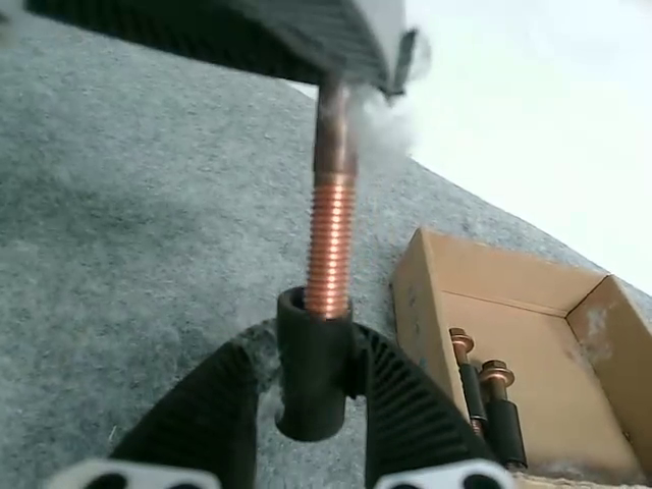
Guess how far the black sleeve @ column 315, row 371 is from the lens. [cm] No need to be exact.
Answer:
11 cm
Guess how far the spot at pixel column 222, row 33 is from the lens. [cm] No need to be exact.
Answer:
10 cm
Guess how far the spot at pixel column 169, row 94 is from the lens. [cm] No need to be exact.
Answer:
44 cm
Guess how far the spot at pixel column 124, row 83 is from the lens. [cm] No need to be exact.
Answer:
43 cm
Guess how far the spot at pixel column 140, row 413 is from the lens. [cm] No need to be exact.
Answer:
21 cm
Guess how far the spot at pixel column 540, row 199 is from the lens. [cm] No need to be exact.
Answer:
45 cm
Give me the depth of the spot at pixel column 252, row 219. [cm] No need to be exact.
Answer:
33 cm
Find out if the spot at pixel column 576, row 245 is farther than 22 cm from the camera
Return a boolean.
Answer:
true
